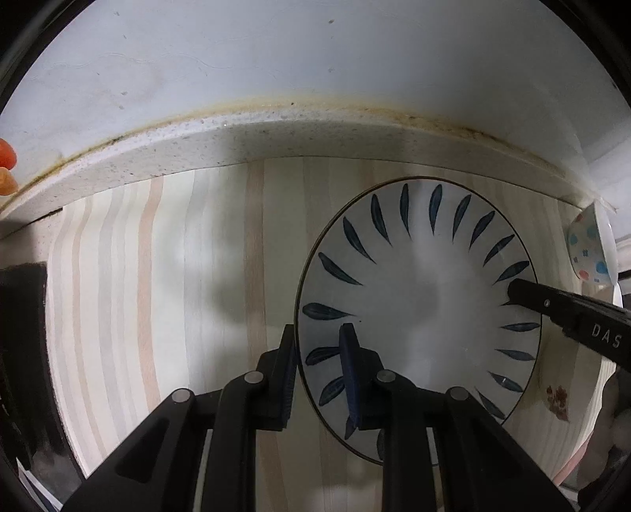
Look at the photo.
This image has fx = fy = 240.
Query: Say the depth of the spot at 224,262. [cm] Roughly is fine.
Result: About 17 cm.
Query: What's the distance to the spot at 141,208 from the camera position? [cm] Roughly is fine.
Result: About 17 cm.
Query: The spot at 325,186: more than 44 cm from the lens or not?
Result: No.
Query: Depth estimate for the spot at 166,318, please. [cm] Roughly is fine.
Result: About 15 cm.
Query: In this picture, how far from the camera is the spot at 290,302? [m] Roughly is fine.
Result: About 0.16 m.
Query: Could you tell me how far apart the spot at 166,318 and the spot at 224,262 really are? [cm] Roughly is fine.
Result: About 6 cm.
